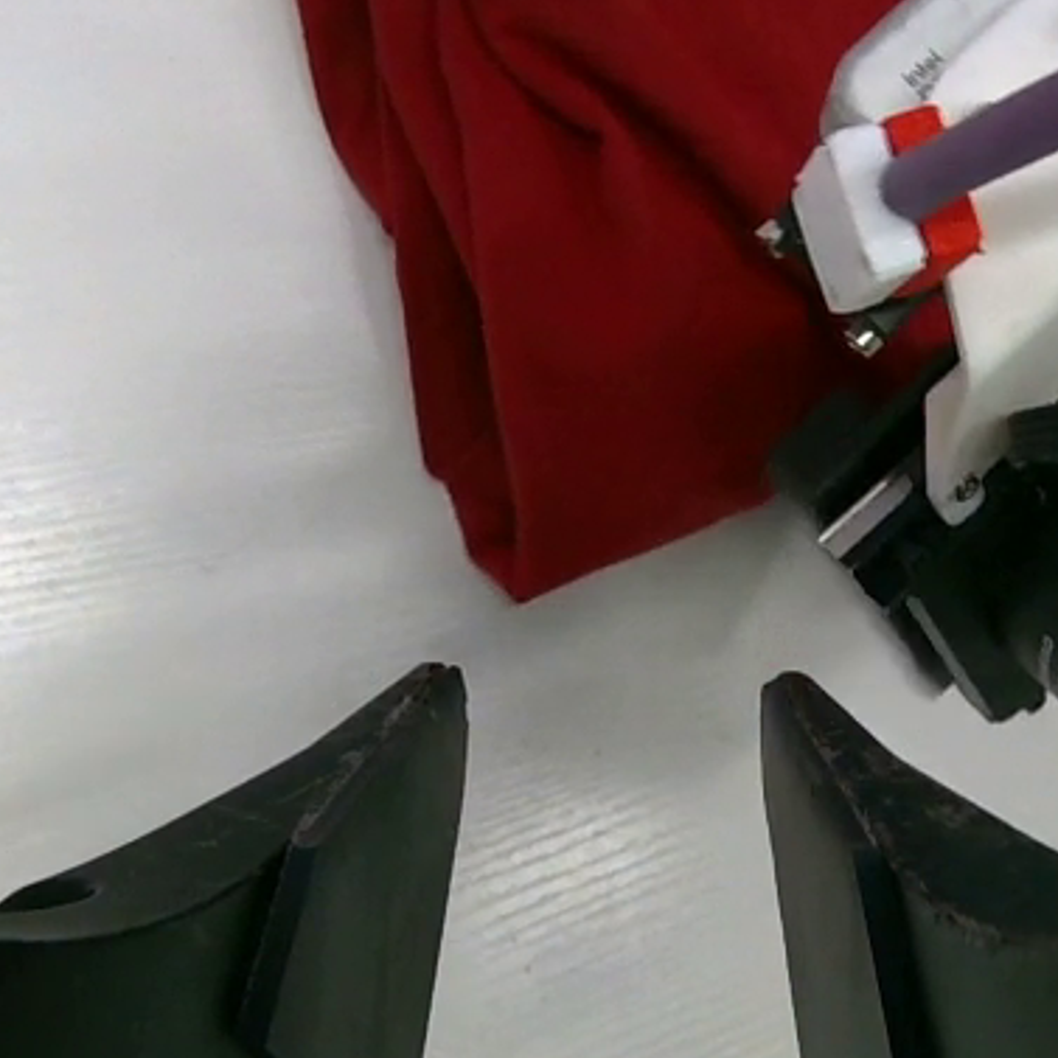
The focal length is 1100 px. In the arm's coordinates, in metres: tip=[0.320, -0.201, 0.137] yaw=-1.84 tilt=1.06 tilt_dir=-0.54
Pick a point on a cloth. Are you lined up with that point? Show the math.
Cloth: at (573, 71)
Spot straight below the gripper: (407, 688)
Offset right in the image ≈ 0.020 m
Offset up in the image ≈ 0.131 m
Image right, in the arm's axes = (cos(yaw), sin(yaw)) = (cos(-1.84), sin(-1.84)) = (-0.266, -0.964)
Image up, in the arm's axes = (-sin(yaw), cos(yaw)) = (0.964, -0.266)
Move = offset right × image right + offset up × image up = 0.020 × (-0.266, -0.964) + 0.131 × (0.964, -0.266) = (0.121, -0.054) m
Target = tip + move = (0.320, -0.201) + (0.121, -0.054) = (0.441, -0.255) m
Distance to move = √(0.121² + (-0.054)²) = 0.133 m
Lined up (within 0.02 m)? 0.133 ≥ 0.02, so no
